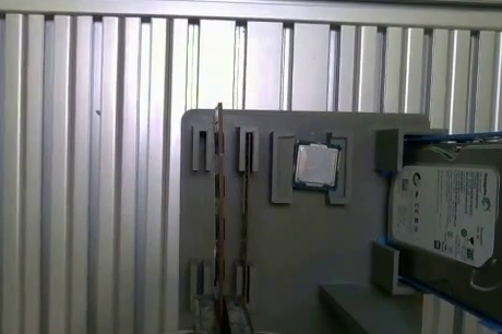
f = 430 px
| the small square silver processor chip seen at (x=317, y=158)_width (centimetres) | 3.4 |
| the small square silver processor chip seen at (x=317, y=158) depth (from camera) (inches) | 13.4 |
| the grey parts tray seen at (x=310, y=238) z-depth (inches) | 14.0 |
